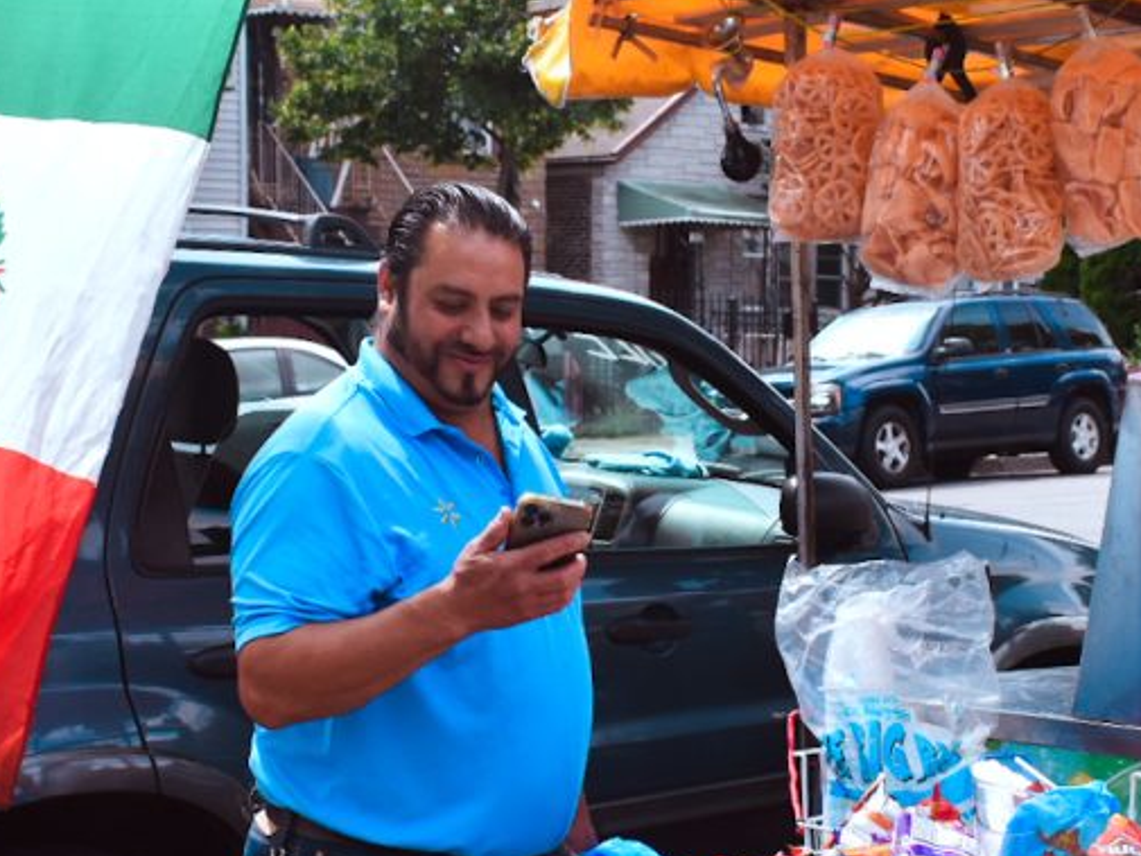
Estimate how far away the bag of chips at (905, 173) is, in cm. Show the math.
Endpoints: (922, 78), (916, 292)
Physical span ≈ 39.3 cm
Apparent span = √((922 - 916)² + (292 - 78)²) = 214 px
Focal length ≈ 2170 px
Distance = focal length × physical span / apparent span = 2170 × 39.3 / 214 = 398.5 cm
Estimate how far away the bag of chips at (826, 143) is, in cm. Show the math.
Endpoints: (837, 44), (804, 243)
Physical span ≈ 38.8 cm
Apparent span = √((837 - 804)² + (243 - 44)²) = 202 px
Distance = focal length × physical span / apparent span = 2170 × 38.8 / 202 = 416.8 cm
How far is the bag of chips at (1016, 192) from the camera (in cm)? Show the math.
Endpoints: (1005, 78), (1015, 282)
Physical span ≈ 36.7 cm
Apparent span = √((1015 - 1005)² + (282 - 78)²) = 204 px
Distance = focal length × physical span / apparent span = 2170 × 36.7 / 204 = 390.4 cm
